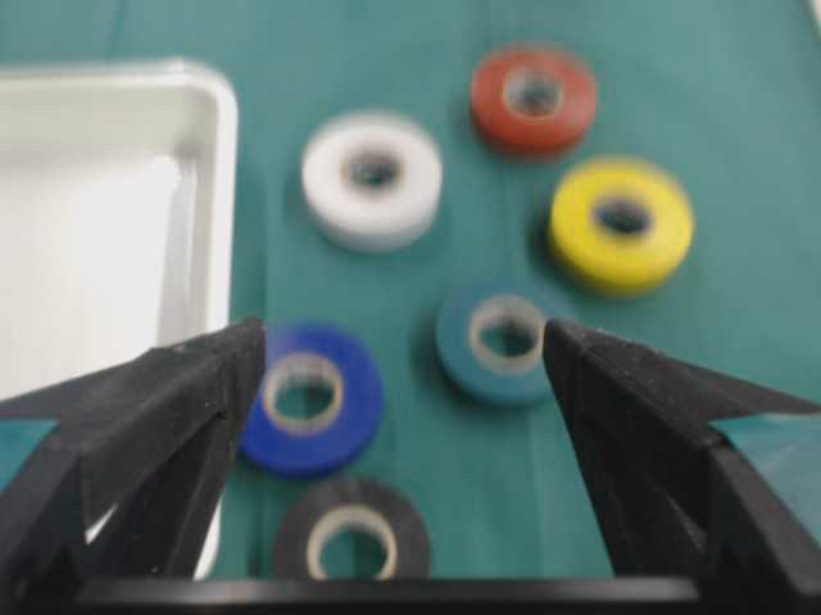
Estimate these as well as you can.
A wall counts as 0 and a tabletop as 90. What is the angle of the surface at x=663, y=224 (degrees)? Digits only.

85

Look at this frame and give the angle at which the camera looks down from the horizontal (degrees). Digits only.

60

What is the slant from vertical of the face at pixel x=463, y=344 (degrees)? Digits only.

87

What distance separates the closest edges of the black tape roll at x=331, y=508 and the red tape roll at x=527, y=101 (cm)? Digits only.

21

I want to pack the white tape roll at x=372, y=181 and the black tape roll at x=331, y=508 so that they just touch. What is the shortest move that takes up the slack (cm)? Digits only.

13

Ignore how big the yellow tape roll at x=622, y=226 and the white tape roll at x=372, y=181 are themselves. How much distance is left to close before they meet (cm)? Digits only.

6

